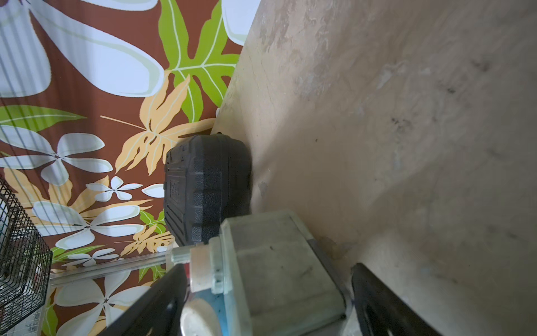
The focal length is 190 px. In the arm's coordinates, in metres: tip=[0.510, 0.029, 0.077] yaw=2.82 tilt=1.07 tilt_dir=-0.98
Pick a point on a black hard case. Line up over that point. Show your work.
Black hard case: at (203, 186)
Going straight down, the gripper lands at: (342, 252)
Gap right in the image ≈ -0.114 m
Gap up in the image ≈ 0.042 m
Image right, in the arm's axes = (cos(yaw), sin(yaw)) = (cos(2.82), sin(2.82)) = (-0.949, 0.316)
Image up, in the arm's axes = (-sin(yaw), cos(yaw)) = (-0.316, -0.949)
Move = gap right · image right + gap up · image up = -0.114 · (-0.949, 0.316) + 0.042 · (-0.316, -0.949) = (0.095, -0.076) m
New position = tip + move = (0.510, 0.029) + (0.095, -0.076) = (0.605, -0.047) m
Distance to move = √(0.095² + (-0.076)²) = 0.122 m
Lined up to begin with (within 0.02 m)? 0.122 ≥ 0.02, so no
